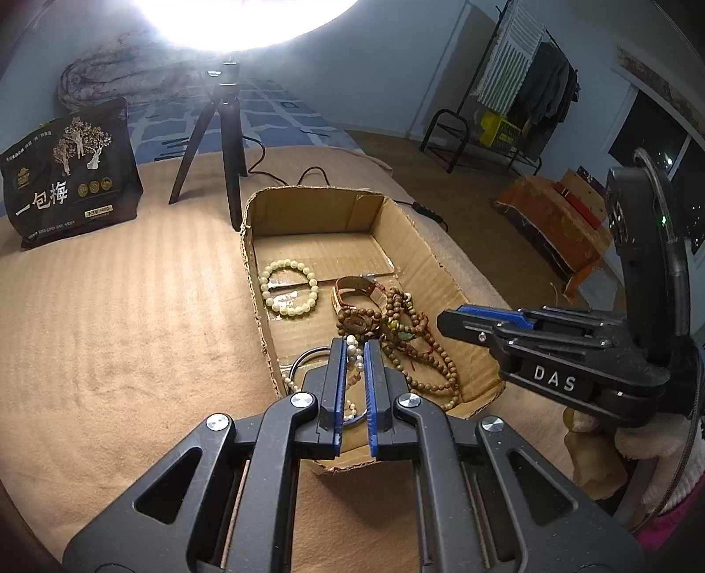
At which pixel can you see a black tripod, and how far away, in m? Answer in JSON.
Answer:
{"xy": [225, 128], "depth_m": 0.252}

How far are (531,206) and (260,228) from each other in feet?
5.08

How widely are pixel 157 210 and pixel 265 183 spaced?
6.75 inches

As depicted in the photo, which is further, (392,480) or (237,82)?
(237,82)

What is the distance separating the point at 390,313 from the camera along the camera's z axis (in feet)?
0.81

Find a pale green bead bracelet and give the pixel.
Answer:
(289,289)

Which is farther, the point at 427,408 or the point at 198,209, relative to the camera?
the point at 198,209

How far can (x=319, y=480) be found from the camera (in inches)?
6.26

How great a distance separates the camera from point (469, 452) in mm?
61

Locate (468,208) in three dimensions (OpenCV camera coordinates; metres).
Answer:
(0.628, -0.382, 1.365)

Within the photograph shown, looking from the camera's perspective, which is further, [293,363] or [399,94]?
[399,94]

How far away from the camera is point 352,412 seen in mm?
196

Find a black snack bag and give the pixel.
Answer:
[66,172]

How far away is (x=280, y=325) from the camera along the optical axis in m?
0.24

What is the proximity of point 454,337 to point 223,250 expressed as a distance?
25.1 centimetres

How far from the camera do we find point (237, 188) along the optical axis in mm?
296

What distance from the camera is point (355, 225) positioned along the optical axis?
1.133 ft

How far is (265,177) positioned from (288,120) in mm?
396

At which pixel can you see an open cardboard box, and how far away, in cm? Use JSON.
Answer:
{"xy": [423, 247], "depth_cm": 28.2}

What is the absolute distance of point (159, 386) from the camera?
16.5 cm

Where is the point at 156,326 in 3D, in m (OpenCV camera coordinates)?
(-0.179, 0.044, 0.196)
